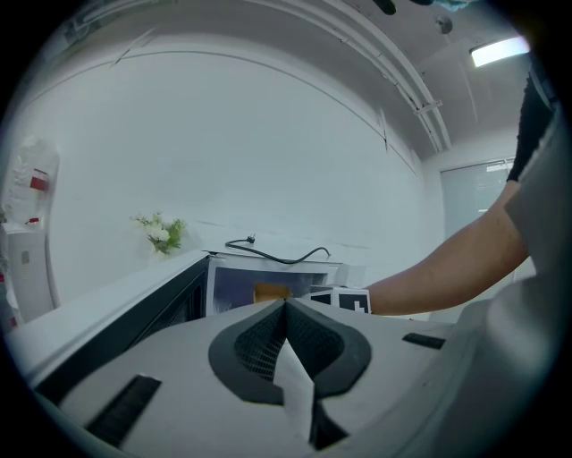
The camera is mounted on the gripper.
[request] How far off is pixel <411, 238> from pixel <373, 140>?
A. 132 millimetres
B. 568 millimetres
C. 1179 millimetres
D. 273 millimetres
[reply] C
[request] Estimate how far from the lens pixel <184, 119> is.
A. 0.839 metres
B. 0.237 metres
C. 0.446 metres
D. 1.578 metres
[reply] C
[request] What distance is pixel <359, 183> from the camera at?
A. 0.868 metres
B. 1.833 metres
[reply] A
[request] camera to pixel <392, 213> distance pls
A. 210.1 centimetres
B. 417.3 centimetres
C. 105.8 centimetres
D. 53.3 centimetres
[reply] C
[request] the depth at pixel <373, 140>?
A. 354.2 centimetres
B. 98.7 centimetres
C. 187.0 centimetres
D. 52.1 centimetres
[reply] B
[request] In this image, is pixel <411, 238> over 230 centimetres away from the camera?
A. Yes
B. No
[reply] B
